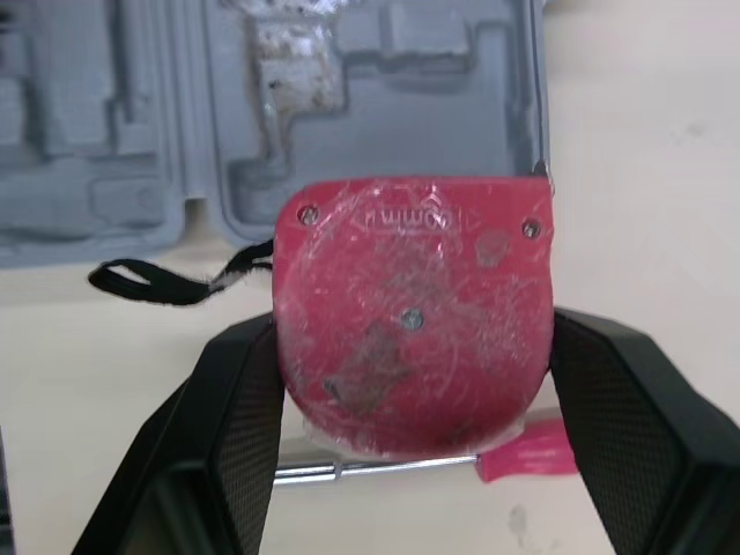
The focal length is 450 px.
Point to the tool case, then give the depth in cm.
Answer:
(346, 93), 17.1 cm

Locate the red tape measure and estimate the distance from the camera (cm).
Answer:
[409, 317], 8.9 cm

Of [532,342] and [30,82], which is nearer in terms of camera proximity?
[532,342]

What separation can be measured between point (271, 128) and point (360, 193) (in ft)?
0.310

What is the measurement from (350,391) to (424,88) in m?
0.128

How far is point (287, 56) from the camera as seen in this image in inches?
6.63

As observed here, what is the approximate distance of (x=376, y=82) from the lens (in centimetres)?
17.1

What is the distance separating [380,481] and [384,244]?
13.4 centimetres

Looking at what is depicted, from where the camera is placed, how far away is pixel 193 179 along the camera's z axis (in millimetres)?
158

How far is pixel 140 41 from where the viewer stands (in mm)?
157

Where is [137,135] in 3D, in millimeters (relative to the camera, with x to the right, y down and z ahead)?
(-85, -51, 161)

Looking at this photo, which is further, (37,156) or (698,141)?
(698,141)

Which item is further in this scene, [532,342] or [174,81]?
[174,81]

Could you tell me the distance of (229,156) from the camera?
0.163 meters

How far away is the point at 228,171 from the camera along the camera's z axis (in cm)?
16.3

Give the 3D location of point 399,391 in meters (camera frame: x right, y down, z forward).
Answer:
(0.005, 0.022, 0.089)

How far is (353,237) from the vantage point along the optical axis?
90mm

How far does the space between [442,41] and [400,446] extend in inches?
5.63

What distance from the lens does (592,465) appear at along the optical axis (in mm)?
82
